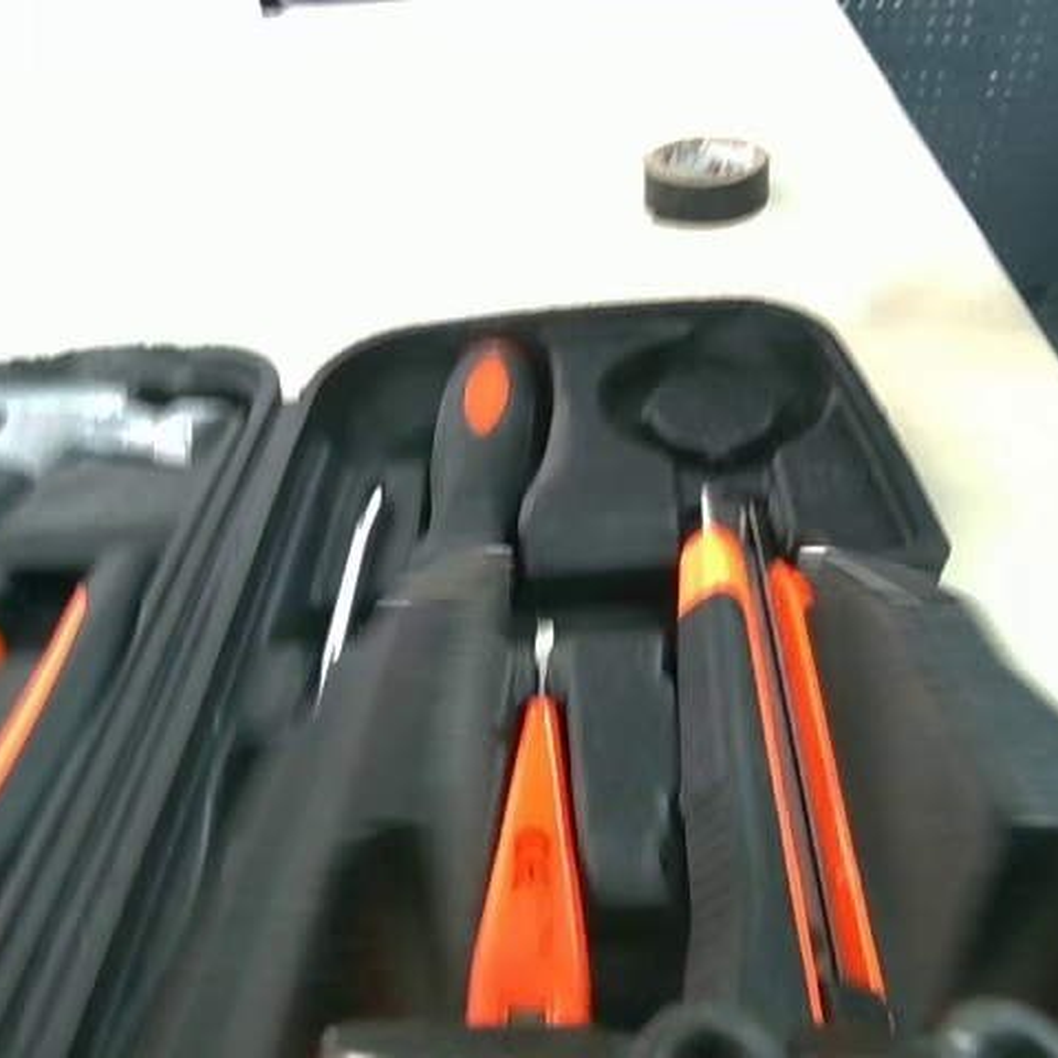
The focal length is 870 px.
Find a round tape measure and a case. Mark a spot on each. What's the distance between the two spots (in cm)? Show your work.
Round tape measure: at (708, 177), depth ≈ 33.1 cm
Case: at (283, 904), depth ≈ 6.7 cm
Gap in the image plane ≈ 18.0 cm
Depth gap = 33.1 - 6.7 = 26.4 cm
Straight-line distance = √(gap in the image plane² + depth gap²) = √(18.0² + 26.4²) = 32.0 cm
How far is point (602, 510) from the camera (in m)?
0.188
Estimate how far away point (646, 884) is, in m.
0.133
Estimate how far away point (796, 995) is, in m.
0.103
